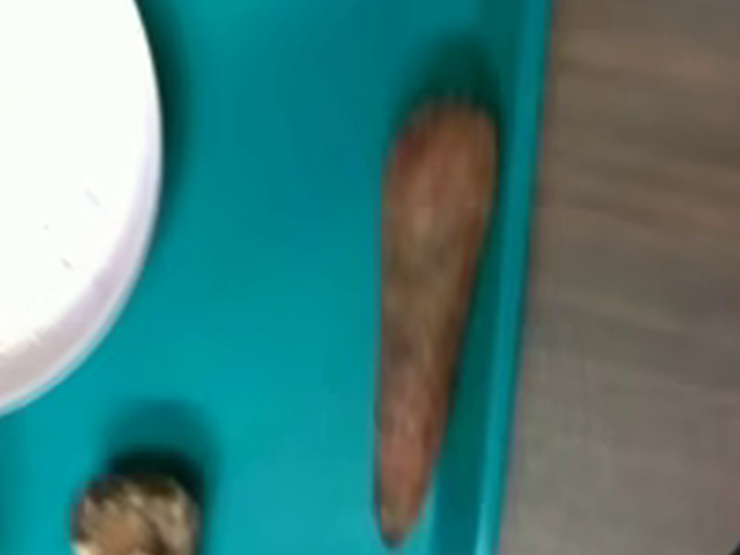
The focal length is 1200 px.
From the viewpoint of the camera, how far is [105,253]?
326mm

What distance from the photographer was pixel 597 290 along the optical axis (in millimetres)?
316

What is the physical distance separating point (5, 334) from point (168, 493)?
0.066 m

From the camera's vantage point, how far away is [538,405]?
0.329 m

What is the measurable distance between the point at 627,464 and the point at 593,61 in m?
0.105

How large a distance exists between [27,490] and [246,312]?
0.096 meters

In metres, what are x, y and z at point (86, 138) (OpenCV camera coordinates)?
(-0.076, -0.037, 0.314)

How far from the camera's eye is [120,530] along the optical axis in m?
0.332

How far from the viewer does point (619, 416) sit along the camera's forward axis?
1.070 ft

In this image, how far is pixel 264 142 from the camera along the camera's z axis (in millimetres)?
314

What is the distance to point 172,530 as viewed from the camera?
334mm

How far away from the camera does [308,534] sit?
351mm

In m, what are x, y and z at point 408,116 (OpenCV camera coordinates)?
(0.009, -0.041, 0.305)

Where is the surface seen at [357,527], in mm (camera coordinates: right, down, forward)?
(-5, 69, 348)

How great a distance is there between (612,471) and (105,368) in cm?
13.9

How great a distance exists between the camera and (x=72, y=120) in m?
0.313
